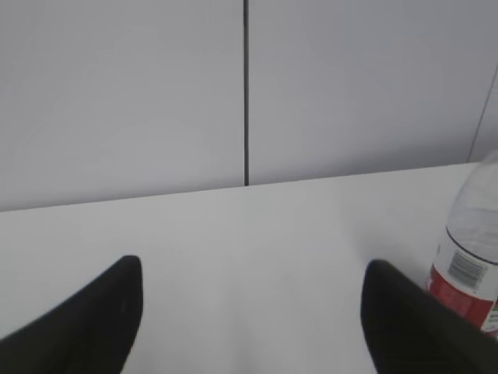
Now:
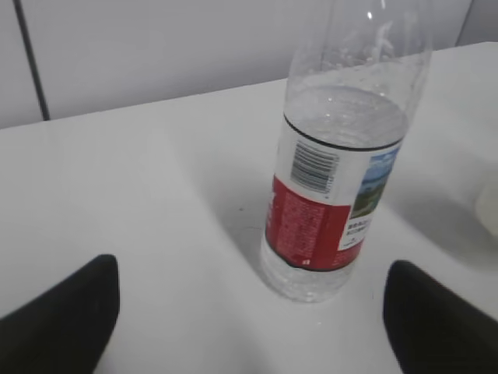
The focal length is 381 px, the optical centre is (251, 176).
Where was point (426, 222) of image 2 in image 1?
out of view
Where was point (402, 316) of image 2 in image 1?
on the gripper
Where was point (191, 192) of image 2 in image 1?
hidden
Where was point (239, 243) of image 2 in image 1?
hidden
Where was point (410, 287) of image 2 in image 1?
on the gripper
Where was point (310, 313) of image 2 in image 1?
out of view
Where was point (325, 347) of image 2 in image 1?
out of view
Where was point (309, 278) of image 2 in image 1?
hidden
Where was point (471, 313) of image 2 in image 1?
on the gripper
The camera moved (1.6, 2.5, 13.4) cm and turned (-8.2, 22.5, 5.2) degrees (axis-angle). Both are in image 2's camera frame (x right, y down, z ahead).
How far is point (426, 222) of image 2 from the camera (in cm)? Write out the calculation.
In image 1: out of view, so can't triangulate
Estimated depth ≈ 34.5 cm
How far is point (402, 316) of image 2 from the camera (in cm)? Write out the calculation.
In image 1: it moves with the camera, so can't triangulate
Estimated depth ≈ 10.8 cm
